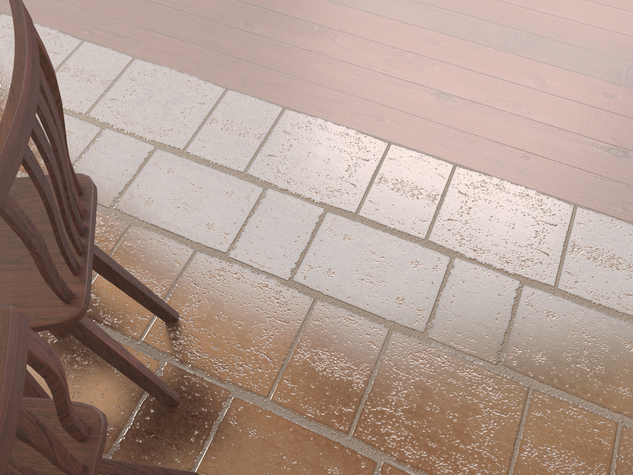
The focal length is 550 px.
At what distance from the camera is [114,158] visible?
94.4 inches

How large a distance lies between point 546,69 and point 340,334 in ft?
5.57

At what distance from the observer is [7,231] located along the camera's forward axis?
123 cm

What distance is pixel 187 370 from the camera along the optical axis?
194 centimetres

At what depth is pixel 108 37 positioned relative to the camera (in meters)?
2.78

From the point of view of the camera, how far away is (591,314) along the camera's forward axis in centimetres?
204

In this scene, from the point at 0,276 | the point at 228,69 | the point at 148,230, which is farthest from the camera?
the point at 228,69

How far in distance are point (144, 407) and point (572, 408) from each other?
1458 millimetres

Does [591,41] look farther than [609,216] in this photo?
Yes

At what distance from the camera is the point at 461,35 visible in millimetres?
2788

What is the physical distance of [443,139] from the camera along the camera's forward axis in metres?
2.45

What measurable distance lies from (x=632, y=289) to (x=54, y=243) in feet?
6.55

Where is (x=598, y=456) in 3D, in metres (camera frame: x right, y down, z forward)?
(0.93, 0.72, 1.80)

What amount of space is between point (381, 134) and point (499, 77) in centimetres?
69

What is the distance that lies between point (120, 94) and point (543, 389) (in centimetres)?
220

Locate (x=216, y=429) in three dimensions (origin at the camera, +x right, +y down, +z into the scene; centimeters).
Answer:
(-33, 64, 184)

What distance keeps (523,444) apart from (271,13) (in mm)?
2320

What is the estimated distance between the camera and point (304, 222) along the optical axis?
2.24 m

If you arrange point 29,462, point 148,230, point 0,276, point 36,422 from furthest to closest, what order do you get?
point 148,230, point 0,276, point 29,462, point 36,422

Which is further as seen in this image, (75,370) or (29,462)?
(75,370)

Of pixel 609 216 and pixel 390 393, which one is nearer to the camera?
pixel 390 393

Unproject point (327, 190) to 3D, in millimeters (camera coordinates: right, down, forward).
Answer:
(46, -200, 2317)

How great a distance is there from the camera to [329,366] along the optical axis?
194cm
